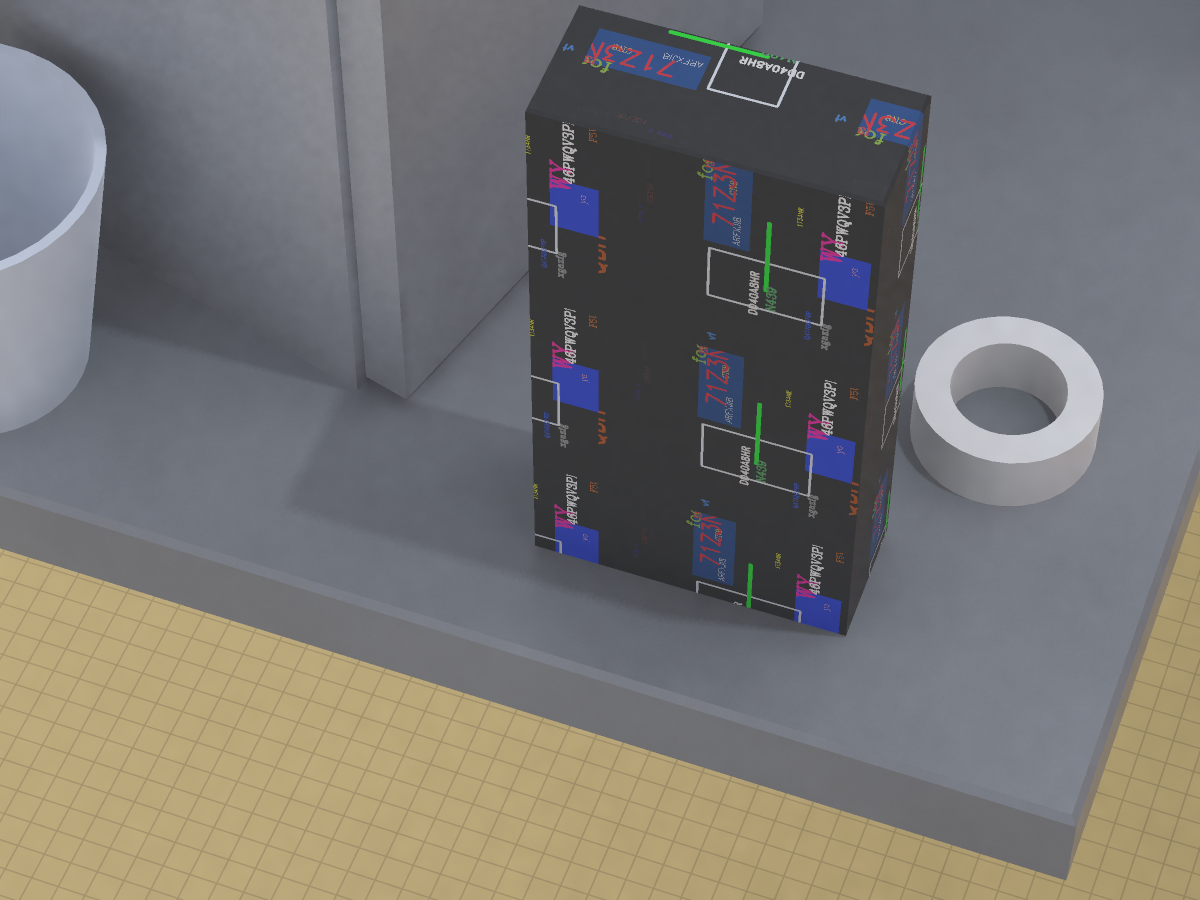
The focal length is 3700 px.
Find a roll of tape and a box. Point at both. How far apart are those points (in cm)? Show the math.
Roll of tape: pixel (992, 454), depth ≈ 99.1 cm
Box: pixel (718, 312), depth ≈ 89.2 cm
Offset across the image ≈ 8.4 cm
Depth offset = 99.1 - 89.2 = 9.9 cm
Total distance = sqrt(offset across the image^2 + depth offset^2) = sqrt(8.4^2 + 9.9^2) = 13.0 cm
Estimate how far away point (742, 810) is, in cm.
197.5
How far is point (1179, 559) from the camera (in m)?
2.077
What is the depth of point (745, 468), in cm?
93.6
